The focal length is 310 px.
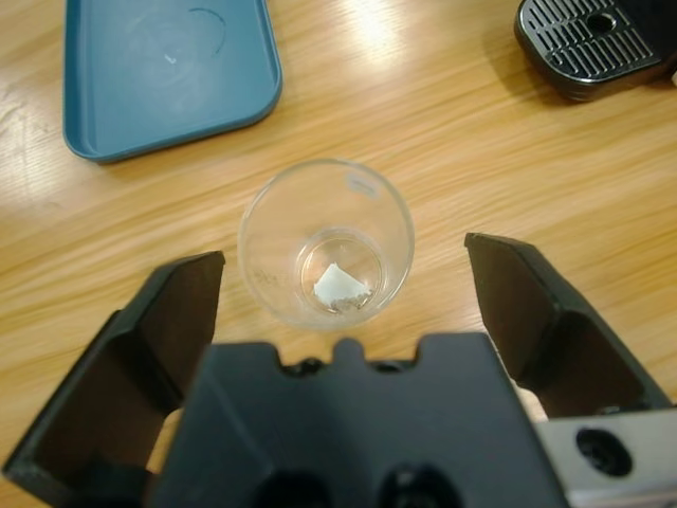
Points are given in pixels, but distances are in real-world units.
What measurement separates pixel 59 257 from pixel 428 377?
284 mm

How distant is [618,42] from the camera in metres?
0.197

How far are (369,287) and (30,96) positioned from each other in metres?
0.334

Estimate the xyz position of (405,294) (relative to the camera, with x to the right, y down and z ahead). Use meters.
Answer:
(0.039, 0.013, 0.203)

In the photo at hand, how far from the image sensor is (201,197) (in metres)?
0.227

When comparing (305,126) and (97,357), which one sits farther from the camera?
(305,126)

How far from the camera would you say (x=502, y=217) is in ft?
0.681

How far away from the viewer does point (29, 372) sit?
0.212m

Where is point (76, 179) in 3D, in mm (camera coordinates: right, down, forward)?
(-207, -73, 238)

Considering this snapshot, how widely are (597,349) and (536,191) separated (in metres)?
0.173

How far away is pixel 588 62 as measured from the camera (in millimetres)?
196

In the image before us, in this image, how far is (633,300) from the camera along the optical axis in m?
0.191

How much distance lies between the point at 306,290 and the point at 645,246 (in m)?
0.218

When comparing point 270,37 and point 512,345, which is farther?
point 270,37

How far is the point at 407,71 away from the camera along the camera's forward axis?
234mm

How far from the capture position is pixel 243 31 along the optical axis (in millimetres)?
249

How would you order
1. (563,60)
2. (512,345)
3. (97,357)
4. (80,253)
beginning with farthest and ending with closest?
(80,253) > (563,60) > (512,345) > (97,357)

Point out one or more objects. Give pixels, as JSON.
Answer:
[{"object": "clear plastic cup", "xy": [326, 241]}]
